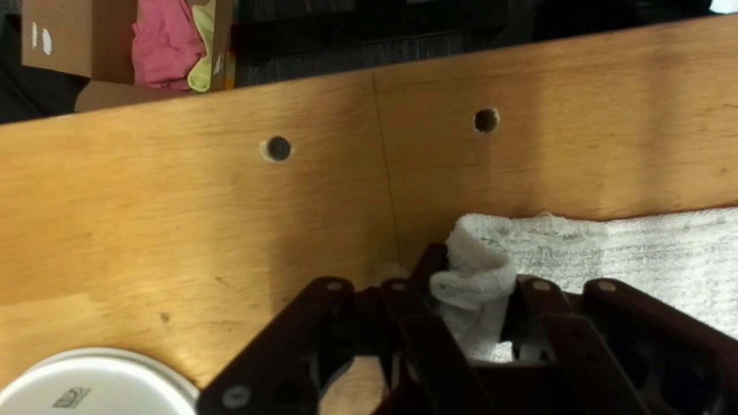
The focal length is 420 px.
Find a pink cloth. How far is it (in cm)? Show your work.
Location: (168, 41)
Edges: (132, 45), (203, 45)
Apparent span = 203 - 132 = 71 px
True span: about 14.8 cm
Depth = focal length * true span / apparent span = 420 * 14.8 / 71 = 87.5 cm
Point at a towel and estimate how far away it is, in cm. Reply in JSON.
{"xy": [667, 252], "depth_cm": 17.3}
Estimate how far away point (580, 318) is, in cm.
10.3
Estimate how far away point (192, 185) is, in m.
0.162
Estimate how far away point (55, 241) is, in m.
0.163
